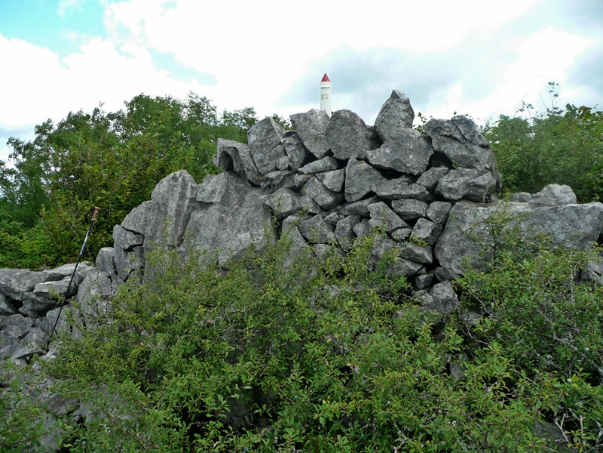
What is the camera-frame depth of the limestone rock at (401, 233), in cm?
435.0
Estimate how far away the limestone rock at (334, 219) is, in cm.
440.0
